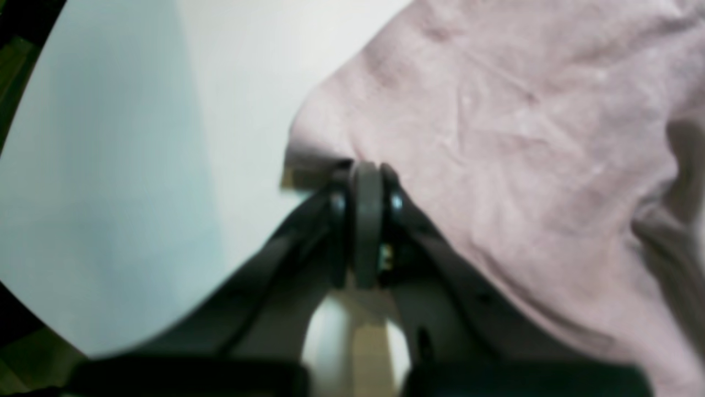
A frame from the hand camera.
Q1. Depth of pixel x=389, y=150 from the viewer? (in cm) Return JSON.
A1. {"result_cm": 12.2}

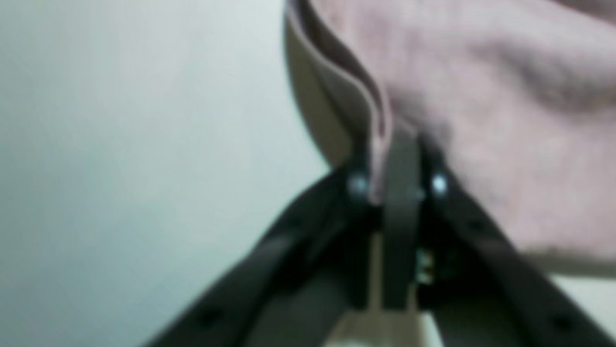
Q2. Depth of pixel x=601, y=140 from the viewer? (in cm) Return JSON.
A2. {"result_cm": 12.1}

